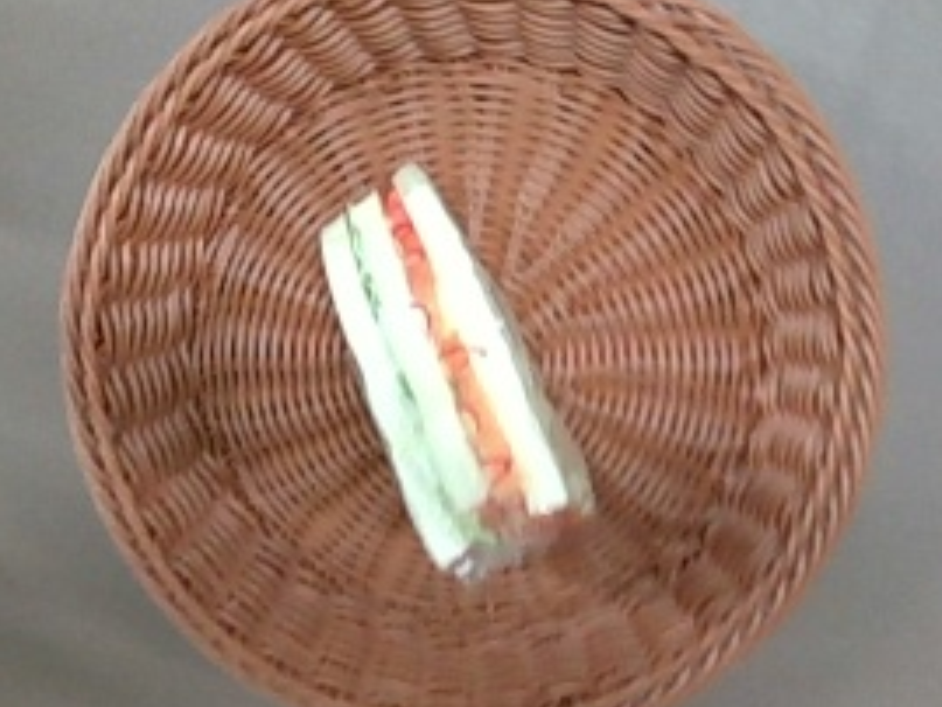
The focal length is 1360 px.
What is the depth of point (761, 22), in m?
0.497
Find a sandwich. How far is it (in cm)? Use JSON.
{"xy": [446, 369], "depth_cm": 44.6}
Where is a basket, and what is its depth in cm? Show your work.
Location: (712, 316)
Edge pixels: (64, 341), (880, 341)
Size in the image = 880 − 64 = 816 px
Real size ≈ 29.0 cm
Depth = focal length × real size ÷ size in the image = 1360 × 29.0 ÷ 816 = 48.3 cm
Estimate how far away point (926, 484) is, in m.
0.541
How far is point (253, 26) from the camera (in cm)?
45.5
